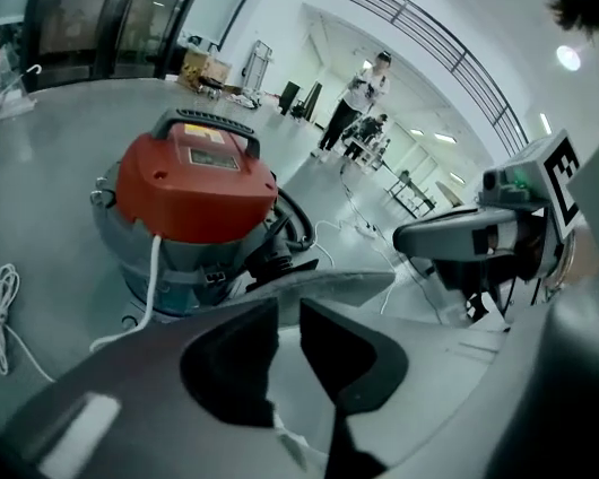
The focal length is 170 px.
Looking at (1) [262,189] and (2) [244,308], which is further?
(1) [262,189]

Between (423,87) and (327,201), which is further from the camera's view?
(423,87)

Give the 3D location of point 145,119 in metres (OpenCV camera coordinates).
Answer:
(-1.085, -0.818, 0.744)

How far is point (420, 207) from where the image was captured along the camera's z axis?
3735 millimetres

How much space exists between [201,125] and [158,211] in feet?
0.36

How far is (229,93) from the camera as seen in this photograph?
7.002 ft

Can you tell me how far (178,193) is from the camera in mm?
120

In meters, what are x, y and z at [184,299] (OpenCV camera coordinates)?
(-0.209, 0.118, 0.274)

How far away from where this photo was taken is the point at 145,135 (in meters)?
0.13

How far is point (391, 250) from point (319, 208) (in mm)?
844

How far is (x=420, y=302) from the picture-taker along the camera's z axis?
1.21m

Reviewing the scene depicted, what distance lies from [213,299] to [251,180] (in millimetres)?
296

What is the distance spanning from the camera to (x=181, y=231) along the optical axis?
145 millimetres

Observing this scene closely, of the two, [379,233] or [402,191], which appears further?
[402,191]

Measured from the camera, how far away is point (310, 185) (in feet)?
4.69

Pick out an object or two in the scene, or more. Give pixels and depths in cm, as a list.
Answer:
- vacuum cleaner (196, 198): 13.0 cm

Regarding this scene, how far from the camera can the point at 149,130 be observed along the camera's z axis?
0.72 m

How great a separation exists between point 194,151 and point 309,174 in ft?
5.09
